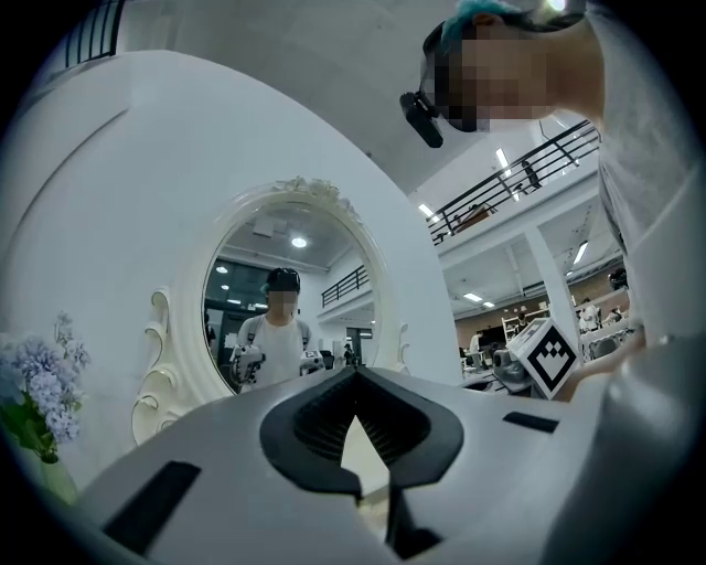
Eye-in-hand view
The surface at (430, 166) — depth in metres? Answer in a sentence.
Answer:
The camera sees the surface at (430, 166) at a depth of 3.31m.
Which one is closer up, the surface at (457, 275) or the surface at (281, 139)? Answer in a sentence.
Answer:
For the surface at (457, 275) versus the surface at (281, 139), closer to the camera is the surface at (281, 139).
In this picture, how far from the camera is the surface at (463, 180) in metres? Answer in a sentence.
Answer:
The estimated depth of the surface at (463, 180) from the camera is 3.41m.
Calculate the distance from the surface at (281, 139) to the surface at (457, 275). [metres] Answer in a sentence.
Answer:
The distance separating the surface at (281, 139) and the surface at (457, 275) is roughly 3.63m.
